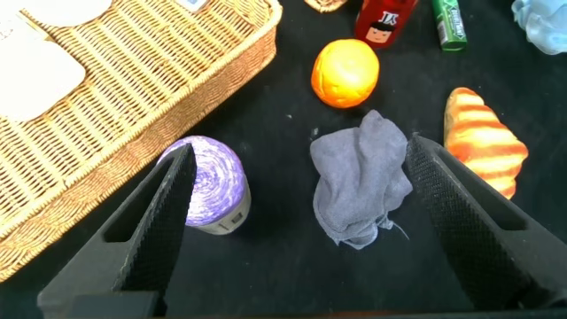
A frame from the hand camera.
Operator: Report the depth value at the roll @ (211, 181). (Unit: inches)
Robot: Approximately 7.6 in.
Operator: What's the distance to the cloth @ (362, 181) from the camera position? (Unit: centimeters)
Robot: Roughly 25.8 cm.
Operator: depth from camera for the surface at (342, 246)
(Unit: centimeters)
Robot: Around 29.3 cm.
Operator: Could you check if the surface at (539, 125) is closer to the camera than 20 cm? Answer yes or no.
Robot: No
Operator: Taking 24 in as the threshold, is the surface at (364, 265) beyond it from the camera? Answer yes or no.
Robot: No
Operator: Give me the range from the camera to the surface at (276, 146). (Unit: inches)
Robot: Approximately 12.6 in.
